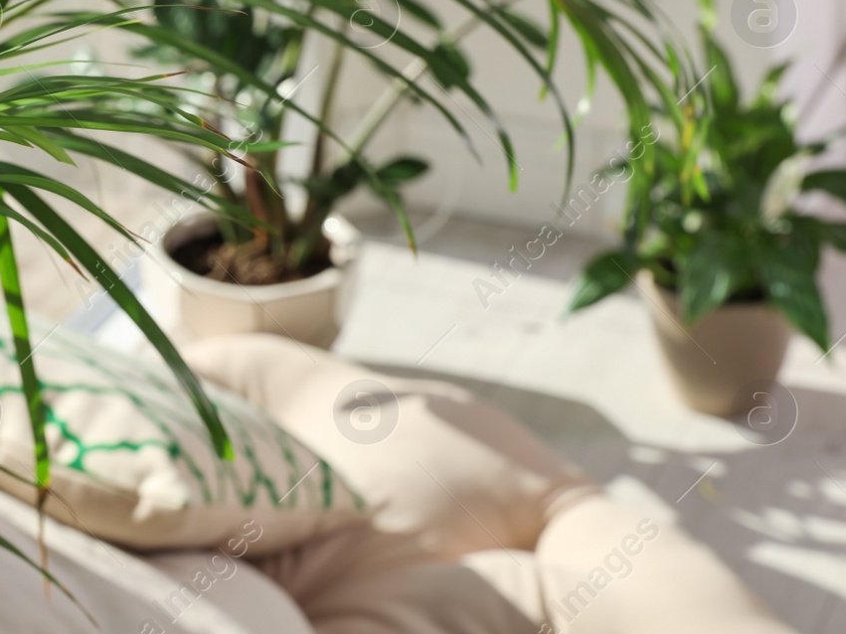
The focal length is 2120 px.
closer to camera (the green patterned pillow seen at (x=88, y=425) vs the potted plant seen at (x=732, y=230)) = The green patterned pillow.
the green leaf seen at (x=128, y=306)-to-beige plant pot seen at (x=257, y=303) depth gap = 3 ft.
the surface at (x=437, y=296) distance to camera = 8 ft.
camera range to the surface at (x=182, y=475) = 5 ft.
nearer of the surface at (x=576, y=207) and the surface at (x=200, y=295) = The surface at (x=200, y=295).
